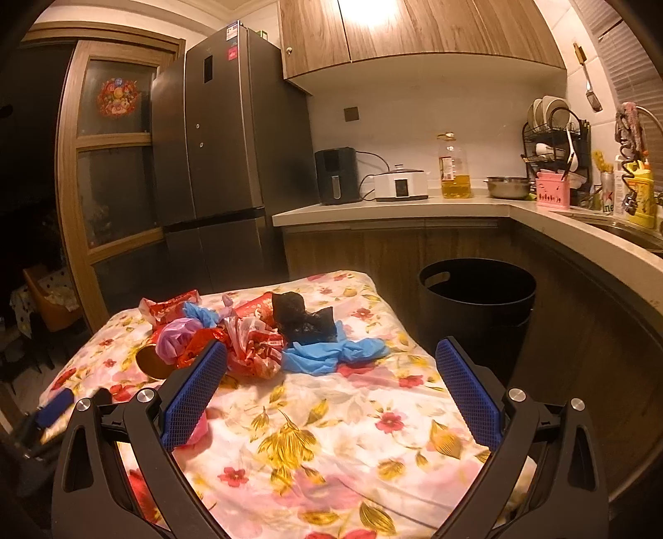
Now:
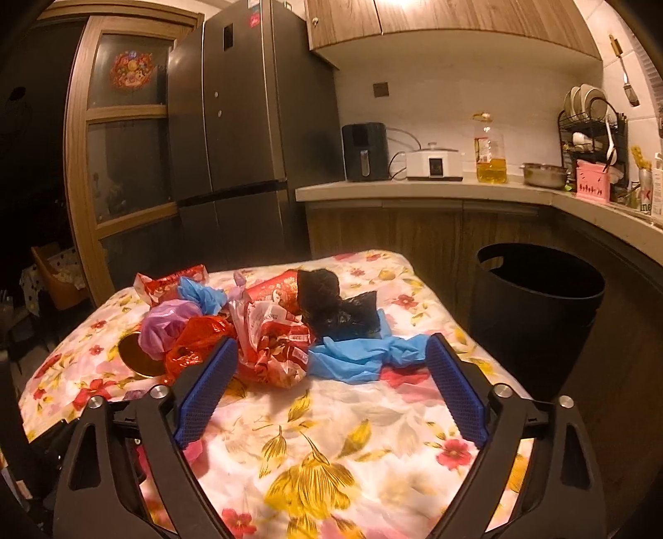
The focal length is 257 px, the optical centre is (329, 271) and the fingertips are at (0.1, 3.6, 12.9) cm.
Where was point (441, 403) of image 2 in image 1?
[382, 388]
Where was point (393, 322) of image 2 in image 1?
[350, 330]
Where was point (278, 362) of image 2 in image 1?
[261, 358]
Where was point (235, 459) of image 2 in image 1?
[232, 431]
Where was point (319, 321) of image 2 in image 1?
[289, 330]
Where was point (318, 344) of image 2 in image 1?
[289, 347]
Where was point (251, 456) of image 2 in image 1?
[244, 428]
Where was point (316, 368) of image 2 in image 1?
[289, 365]
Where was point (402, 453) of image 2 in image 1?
[350, 421]
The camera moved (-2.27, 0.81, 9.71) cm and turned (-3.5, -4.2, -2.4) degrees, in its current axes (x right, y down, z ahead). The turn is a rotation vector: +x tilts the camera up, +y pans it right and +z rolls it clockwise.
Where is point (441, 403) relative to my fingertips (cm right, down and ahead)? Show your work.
In image 1: (382, 388)
Lens distortion: too large to triangulate
Estimated depth ~ 19.7 cm
Right of the camera ~ 10.3 cm
Down from the camera ~ 12.2 cm
Offset = (right, down, depth) - fingertips = (10.3, 12.2, 19.7) - (0.1, 3.6, 12.9) = (10.2, 8.6, 6.8) cm
Between the fingers? no
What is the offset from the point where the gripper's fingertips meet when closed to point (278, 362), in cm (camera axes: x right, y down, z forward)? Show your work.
In image 1: (261, 358)
Lens distortion: too large to triangulate
Estimated depth ~ 20.6 cm
Right of the camera ~ -4.3 cm
Down from the camera ~ 7.7 cm
Offset = (right, down, depth) - fingertips = (-4.3, 7.7, 20.6) - (0.1, 3.6, 12.9) = (-4.4, 4.1, 7.7) cm
Between the fingers? no
